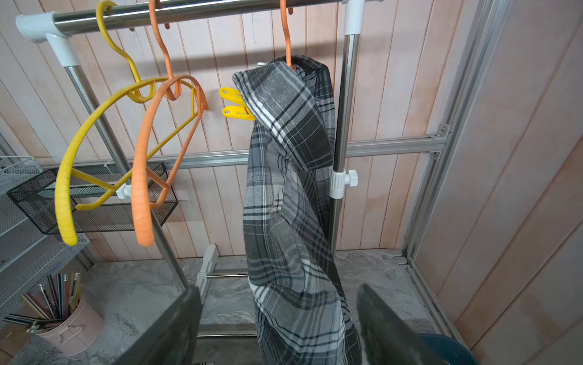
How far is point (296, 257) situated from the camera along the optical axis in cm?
19.2

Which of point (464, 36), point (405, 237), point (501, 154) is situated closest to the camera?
point (501, 154)

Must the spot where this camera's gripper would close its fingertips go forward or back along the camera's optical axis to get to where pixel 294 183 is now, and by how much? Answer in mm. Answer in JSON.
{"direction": "forward", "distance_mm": 118}

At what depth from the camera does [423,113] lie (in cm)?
50.2

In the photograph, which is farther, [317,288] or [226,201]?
[226,201]

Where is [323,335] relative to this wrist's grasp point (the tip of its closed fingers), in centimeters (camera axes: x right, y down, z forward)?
(4.4, 9.5, 11.0)

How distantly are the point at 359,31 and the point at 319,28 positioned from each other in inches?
9.01

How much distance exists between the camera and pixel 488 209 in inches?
16.64

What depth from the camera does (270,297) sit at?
0.654ft

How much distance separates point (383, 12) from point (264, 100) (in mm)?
403

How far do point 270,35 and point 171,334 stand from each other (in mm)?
519

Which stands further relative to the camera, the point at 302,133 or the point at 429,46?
the point at 429,46

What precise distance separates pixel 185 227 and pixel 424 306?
2.529 ft

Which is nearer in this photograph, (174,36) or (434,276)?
(174,36)

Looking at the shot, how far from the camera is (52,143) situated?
591mm

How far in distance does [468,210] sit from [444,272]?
185mm

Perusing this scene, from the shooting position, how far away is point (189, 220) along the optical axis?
71.2 centimetres

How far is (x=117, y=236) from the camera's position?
0.753 m

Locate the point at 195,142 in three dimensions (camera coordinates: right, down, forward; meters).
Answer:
(-0.243, -0.100, 0.587)

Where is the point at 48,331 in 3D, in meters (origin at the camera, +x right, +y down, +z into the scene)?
(-0.542, 0.331, 0.477)

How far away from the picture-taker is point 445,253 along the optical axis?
54.5cm

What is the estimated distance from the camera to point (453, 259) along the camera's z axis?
1.697ft

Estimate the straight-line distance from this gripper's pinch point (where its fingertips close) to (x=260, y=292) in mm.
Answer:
118

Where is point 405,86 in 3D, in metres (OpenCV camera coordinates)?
(0.293, -0.202, 0.473)

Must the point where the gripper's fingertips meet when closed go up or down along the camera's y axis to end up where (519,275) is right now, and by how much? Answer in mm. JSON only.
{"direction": "down", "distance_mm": 110}

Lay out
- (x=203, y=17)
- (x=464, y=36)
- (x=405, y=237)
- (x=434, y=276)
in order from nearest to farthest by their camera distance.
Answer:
(x=203, y=17) → (x=464, y=36) → (x=434, y=276) → (x=405, y=237)

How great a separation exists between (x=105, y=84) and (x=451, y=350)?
101.4cm
